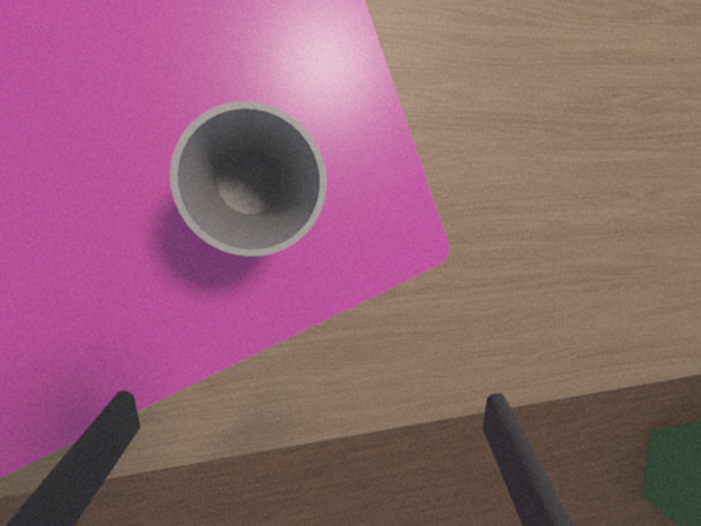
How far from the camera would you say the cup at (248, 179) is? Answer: 10.9 inches.
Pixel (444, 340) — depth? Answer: 13.4 inches.
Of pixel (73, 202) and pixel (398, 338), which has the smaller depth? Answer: Pixel (73, 202).
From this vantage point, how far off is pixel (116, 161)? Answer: 10.2 inches.
